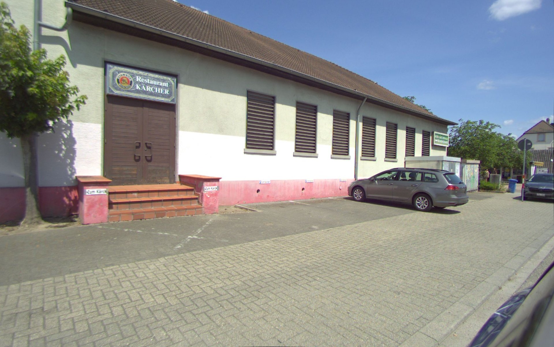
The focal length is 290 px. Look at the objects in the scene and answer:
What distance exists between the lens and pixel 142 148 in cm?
813

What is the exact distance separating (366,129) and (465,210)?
635 cm

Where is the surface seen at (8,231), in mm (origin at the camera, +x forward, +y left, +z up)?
(5623, 5205, -1158)

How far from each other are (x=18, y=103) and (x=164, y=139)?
12.1 ft

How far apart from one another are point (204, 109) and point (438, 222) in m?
7.66

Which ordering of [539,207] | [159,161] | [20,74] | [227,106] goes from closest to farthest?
[20,74], [159,161], [227,106], [539,207]

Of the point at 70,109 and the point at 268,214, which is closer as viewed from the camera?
the point at 70,109

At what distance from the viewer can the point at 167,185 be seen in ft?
26.6

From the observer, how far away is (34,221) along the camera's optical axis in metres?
5.86

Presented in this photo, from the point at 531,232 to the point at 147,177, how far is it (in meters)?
10.1

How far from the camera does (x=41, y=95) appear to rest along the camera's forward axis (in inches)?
202

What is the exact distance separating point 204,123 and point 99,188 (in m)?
3.97

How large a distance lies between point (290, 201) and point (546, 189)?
14.1 m

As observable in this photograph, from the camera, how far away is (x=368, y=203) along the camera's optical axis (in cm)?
1146

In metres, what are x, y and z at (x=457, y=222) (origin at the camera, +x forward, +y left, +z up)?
(8.12, -5.22, -1.42)

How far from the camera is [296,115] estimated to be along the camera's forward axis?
38.8ft

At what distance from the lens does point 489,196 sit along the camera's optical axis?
16.3 meters

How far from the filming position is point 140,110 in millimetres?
8074

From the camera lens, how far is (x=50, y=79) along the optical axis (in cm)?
551

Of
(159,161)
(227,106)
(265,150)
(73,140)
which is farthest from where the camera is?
(265,150)

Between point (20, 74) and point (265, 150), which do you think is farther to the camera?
point (265, 150)

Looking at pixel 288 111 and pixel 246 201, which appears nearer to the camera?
pixel 246 201

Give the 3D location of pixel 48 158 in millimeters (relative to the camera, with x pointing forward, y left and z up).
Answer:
(6776, 5323, 260)
